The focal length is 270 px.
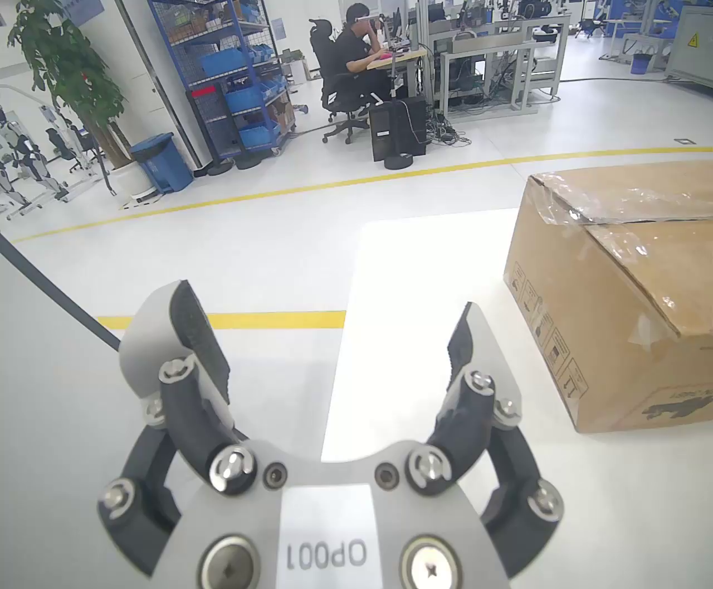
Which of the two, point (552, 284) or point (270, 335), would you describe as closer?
point (552, 284)

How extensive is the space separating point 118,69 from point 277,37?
2.329 metres

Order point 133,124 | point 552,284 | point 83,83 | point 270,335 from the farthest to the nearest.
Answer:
1. point 133,124
2. point 83,83
3. point 270,335
4. point 552,284

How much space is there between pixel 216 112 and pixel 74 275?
2.213m

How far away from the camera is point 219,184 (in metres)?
2.862

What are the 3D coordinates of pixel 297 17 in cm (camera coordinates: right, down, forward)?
(-62.8, -418.8, 383.0)

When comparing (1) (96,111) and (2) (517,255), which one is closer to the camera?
(2) (517,255)

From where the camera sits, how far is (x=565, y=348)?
262mm

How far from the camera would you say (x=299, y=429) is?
90.3 centimetres

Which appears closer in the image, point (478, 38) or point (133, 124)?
point (478, 38)

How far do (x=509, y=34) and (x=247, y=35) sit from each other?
115.33 inches

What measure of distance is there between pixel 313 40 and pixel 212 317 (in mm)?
3036

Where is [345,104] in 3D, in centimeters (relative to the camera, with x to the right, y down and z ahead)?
(7.2, -206.1, 290.0)

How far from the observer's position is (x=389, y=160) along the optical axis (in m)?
2.364

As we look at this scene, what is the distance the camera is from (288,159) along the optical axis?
302.7 cm

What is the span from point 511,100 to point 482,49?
71.4 cm

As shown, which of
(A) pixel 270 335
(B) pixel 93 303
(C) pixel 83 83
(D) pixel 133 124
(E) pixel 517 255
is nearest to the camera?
(E) pixel 517 255

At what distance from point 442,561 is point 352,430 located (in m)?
0.276

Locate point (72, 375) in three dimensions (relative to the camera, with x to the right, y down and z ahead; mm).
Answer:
(-301, 96, 281)

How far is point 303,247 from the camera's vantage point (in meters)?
1.708

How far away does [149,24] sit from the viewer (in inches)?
92.45

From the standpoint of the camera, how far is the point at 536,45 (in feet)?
7.938

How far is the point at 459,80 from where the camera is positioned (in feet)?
10.049
